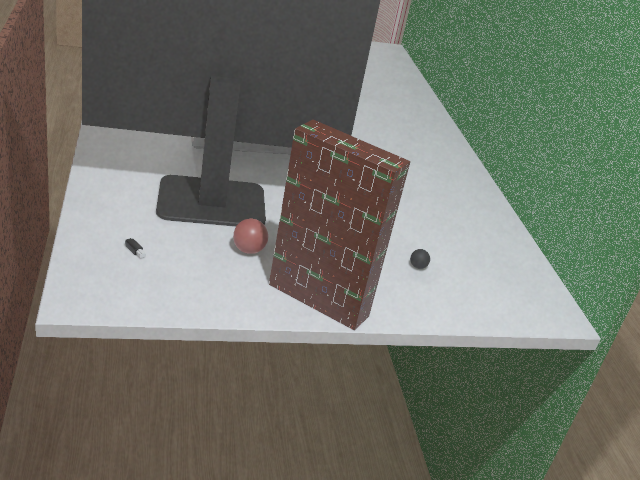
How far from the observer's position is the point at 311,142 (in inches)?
47.31

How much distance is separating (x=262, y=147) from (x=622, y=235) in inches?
32.60

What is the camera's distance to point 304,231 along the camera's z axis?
1.28 meters

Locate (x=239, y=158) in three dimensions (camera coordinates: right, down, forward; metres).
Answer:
(-0.187, -0.189, 1.761)

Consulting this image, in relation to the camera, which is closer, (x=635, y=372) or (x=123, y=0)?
(x=123, y=0)

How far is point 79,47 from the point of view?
4.38 meters

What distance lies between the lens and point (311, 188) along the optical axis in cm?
123.8

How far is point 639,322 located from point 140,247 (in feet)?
7.61

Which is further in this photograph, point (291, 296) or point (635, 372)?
point (635, 372)

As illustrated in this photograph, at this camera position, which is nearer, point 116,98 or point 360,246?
point 360,246

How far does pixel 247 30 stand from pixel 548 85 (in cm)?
69.0

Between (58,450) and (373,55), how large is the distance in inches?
60.91

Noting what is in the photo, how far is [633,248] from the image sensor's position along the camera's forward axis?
52.62 inches

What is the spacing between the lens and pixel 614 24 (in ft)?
4.69

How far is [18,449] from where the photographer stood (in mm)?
2028

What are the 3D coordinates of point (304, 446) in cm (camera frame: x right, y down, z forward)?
(-4.5, 60.1, 220.5)

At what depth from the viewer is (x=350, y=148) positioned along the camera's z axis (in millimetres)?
1181

